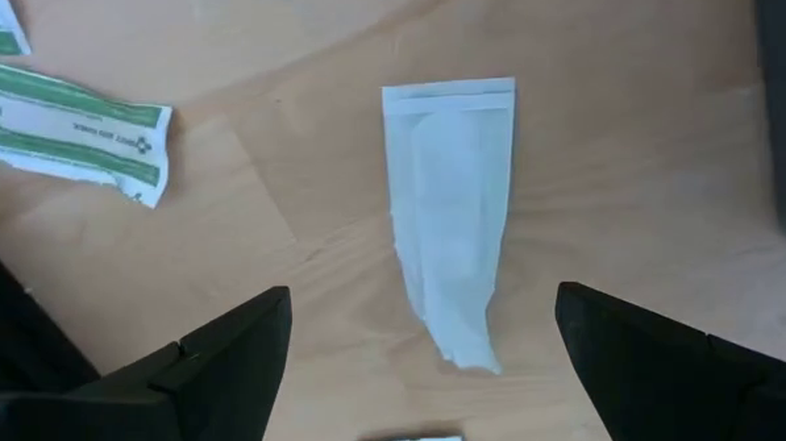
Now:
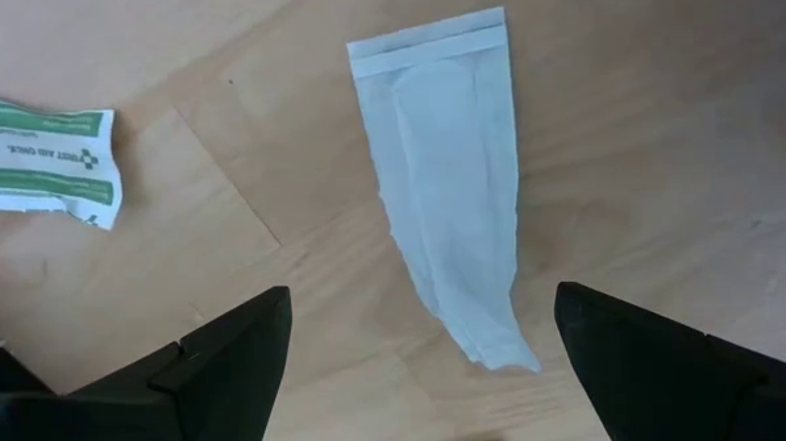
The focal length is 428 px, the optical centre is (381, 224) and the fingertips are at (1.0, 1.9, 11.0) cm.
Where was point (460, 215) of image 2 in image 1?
[453, 237]
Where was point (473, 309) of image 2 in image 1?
[453, 316]
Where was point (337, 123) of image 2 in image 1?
[363, 148]
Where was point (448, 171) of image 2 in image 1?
[449, 201]
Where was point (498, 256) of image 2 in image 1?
[480, 274]
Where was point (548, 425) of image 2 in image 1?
[501, 420]
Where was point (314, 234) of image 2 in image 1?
[327, 236]
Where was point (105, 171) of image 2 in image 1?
[156, 158]
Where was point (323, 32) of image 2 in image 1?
[360, 73]
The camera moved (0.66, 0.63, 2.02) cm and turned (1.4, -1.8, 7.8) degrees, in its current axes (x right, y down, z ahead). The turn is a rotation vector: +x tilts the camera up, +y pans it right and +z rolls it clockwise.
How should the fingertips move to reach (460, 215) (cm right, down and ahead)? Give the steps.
In image 1: (453, 237)
Lens distortion: small
With the camera's turn undone = (453, 237) rotated by (-1.4, 1.8, -7.8) degrees = (469, 237)
Parallax in y = 237 − 215 = 22 px
Pixels from centre = 237 − 224 = 13 px
Depth = (focal length × move down − pixels from centre × move ahead) ÷ parallax = (428 × 0.63 − 13 × 2.02) ÷ 22 = (269.64 − 26.26) ÷ 22 = 243.38 ÷ 22 = 11.1 cm
Right of the camera = (x − centre x) × depth ÷ focal length = (460 − 381) × 11.1 ÷ 428 = 2.0 cm
Down from the camera = (y − centre y) × depth ÷ focal length = (215 − 224) × 11.1 ÷ 428 = -0.2 cm
Offset = (right, down, depth) − fingertips = (2.0, -0.2, 11.1) − (1.0, 1.9, 11.0) = (1.0, -2.1, 0.1) cm
If I closed now, would that point be between the fingertips? no
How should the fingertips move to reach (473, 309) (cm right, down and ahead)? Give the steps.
In image 1: (453, 316)
Lens distortion: small
With the camera's turn undone = (453, 316) rotated by (-1.4, 1.8, -7.8) degrees = (480, 316)
Parallax in x = 480 − 473 = 7 px, too small to triangulate
Depth by eye ≈ 12.0 cm
Right of the camera = (x − centre x) × depth ÷ focal length = (473 − 381) × 12.0 ÷ 428 = 2.6 cm
Down from the camera = (y − centre y) × depth ÷ focal length = (309 − 224) × 12.0 ÷ 428 = 2.4 cm
Offset = (right, down, depth) − fingertips = (2.6, 2.4, 12.0) − (1.0, 1.9, 11.0) = (1.6, 0.5, 1.0) cm
If I closed now, would that point be between the fingertips? maybe
